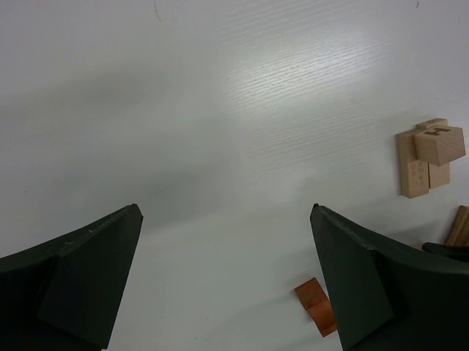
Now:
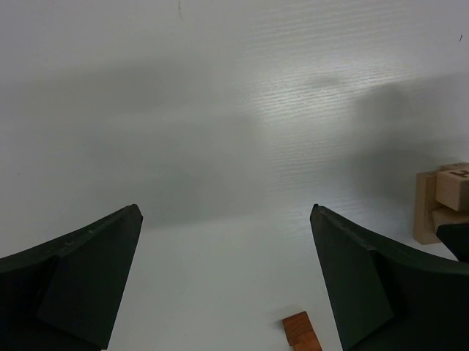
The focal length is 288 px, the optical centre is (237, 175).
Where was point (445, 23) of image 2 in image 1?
out of view
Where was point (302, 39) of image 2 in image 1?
[275, 24]
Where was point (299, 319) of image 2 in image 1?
[310, 286]
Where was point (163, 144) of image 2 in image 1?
[159, 142]
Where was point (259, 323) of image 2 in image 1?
[273, 295]
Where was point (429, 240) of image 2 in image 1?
[416, 193]
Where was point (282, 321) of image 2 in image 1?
[294, 290]
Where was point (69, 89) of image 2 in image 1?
[61, 102]
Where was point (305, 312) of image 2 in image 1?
[314, 278]
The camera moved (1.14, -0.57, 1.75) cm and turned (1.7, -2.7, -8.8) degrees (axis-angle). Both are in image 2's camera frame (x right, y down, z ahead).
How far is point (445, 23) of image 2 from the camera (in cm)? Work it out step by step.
Same point in image 1: out of view, so can't triangulate
Depth ≈ 25.0 cm
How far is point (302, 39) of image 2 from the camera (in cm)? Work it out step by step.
Same point in image 1: (275, 24)
Lens distortion: small
With the camera's turn undone = (275, 24) rotated by (-1.7, 2.7, 8.8) degrees = (310, 42)
Disparity in x = 310 − 302 = 8 px, too small to triangulate
Depth ≈ 24.8 cm
